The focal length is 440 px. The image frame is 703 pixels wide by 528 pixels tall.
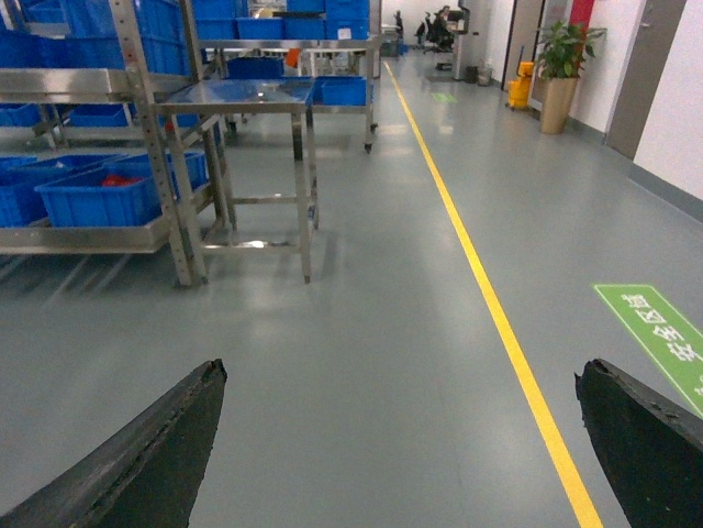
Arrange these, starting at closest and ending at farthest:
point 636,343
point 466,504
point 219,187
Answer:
point 466,504 → point 636,343 → point 219,187

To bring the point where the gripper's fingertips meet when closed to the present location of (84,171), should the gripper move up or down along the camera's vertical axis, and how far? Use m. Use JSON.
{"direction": "up", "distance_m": 0.502}

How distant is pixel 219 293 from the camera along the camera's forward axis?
6.341ft

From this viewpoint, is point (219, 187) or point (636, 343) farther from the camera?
point (219, 187)

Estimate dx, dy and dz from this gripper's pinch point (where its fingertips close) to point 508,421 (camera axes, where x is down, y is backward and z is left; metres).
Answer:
(0.425, -1.230, -0.439)

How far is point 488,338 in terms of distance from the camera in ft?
5.467

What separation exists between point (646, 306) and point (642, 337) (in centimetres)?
24.2

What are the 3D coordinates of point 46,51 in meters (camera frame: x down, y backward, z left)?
(-0.926, -1.834, 1.302)

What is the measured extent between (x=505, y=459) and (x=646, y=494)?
1283 mm

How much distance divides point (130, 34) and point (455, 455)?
1655 mm

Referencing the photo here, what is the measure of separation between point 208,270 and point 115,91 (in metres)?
0.891

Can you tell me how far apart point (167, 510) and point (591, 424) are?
8.6 cm

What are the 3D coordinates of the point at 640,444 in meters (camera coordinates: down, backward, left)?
(0.032, -0.081, -0.052)

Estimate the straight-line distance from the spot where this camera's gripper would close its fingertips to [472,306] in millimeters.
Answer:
1812

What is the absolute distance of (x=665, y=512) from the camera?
0.077 metres

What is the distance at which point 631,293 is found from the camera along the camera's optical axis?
1932mm

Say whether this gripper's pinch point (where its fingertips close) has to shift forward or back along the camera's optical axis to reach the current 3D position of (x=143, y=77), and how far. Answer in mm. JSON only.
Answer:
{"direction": "forward", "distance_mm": 1414}

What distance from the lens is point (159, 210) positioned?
186.3 centimetres

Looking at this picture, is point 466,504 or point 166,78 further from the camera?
point 166,78

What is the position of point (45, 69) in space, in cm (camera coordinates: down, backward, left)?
(-63.6, -137.3, 97.9)

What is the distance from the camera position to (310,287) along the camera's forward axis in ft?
6.491

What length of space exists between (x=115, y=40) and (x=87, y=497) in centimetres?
217.8

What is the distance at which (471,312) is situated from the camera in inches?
71.22

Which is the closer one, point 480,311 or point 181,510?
point 181,510

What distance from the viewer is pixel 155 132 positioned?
1.604 m

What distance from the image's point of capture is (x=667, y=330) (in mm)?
1706

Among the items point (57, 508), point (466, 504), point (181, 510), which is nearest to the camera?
point (57, 508)
